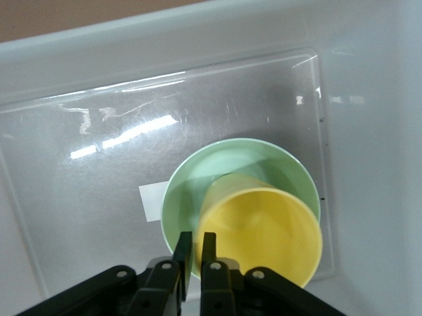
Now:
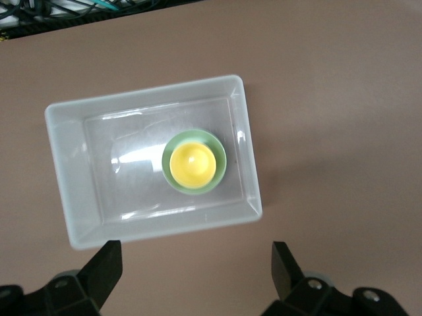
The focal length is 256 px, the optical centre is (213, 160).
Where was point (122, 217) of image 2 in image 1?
hidden
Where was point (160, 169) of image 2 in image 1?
[161, 216]
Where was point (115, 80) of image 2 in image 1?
[44, 18]
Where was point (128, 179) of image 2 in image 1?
[96, 237]
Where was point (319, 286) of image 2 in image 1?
on the gripper
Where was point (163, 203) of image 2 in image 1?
hidden
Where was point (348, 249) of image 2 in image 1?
out of view
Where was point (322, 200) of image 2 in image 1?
out of view
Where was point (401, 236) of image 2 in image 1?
out of view
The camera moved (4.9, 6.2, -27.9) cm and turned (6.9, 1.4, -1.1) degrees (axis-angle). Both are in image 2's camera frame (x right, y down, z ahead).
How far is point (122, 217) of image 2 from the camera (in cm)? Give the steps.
Match in image 1: hidden, so can't triangulate
Depth ≈ 51.4 cm
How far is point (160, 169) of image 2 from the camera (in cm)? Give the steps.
Match in image 1: (161, 216)
Lens distortion: small
Corrected for the turn = (161, 216) rotated by (-6.9, -1.4, 1.1) degrees = (151, 249)
Disparity in y = 249 - 169 = 80 px
Pixels from centre = 249 - 160 = 89 px
Depth = (focal length · move down - pixels from centre · move ahead) / disparity = (256 · 6.2 - 89 · (-27.9)) / 80 = (1587.2 - (-2483.1)) / 80 = 4070.3 / 80 = 50.9 cm
